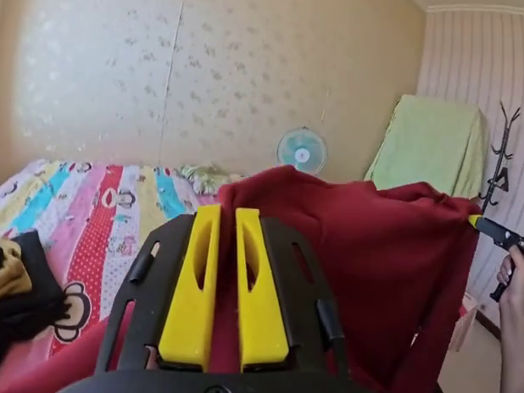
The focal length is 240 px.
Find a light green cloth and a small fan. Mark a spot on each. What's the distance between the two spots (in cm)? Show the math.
Light green cloth: pixel (432, 157), depth ≈ 166.9 cm
Small fan: pixel (302, 149), depth ≈ 169.3 cm
Difference across the image ≈ 131.3 cm
Depth difference = 169.3 − 166.9 = 2.4 cm
Straight-line distance = √(difference across the image² + depth difference²) = √(131.3² + 2.4²) = 131.3 cm
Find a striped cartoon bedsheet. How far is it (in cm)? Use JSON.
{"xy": [90, 222], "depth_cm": 94.0}
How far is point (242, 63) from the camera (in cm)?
160.4
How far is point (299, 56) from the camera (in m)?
1.656
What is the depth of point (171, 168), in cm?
182.1
